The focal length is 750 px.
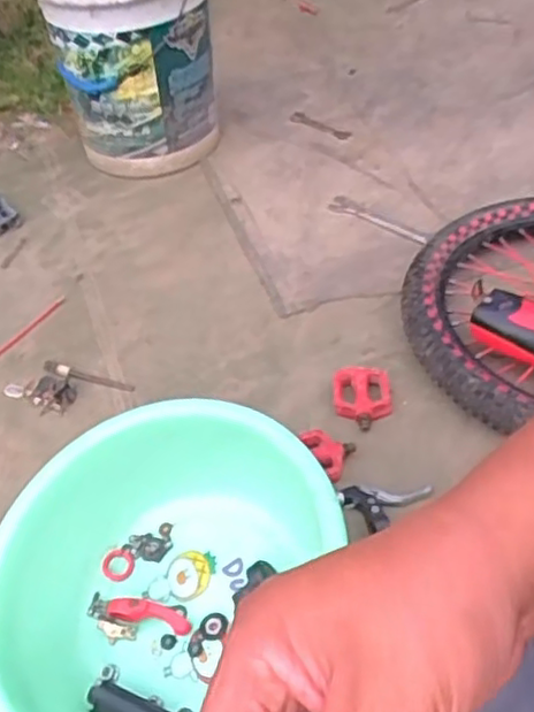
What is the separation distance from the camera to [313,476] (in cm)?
65.9

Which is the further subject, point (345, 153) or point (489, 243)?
point (345, 153)

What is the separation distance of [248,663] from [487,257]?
997 mm

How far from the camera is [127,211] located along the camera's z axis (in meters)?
1.393

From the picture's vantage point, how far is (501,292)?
3.257 feet

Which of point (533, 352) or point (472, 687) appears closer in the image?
point (472, 687)

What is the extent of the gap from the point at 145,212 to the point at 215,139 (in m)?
0.222

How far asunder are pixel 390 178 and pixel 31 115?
775mm

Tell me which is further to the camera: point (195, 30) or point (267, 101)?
point (267, 101)

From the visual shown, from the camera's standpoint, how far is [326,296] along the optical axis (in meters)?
1.182

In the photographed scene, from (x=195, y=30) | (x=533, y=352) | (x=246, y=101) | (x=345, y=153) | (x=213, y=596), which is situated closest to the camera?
(x=213, y=596)

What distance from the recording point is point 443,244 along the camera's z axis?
1119 mm

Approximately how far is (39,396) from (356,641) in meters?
0.868

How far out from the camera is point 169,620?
0.738m

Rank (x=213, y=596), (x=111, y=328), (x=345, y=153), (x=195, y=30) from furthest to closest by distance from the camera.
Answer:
(x=345, y=153) > (x=195, y=30) > (x=111, y=328) > (x=213, y=596)

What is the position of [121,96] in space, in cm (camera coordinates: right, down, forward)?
(-25.4, -44.8, 132.3)

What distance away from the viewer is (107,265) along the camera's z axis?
1.261 m

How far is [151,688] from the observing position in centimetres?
71.3

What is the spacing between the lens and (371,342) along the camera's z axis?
3.505ft

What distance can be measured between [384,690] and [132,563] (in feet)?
2.086

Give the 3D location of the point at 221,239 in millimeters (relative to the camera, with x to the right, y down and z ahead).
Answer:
(-81, -203, 1336)

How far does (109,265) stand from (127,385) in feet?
1.008

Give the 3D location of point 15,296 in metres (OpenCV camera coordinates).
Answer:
(-0.407, -0.095, 1.202)
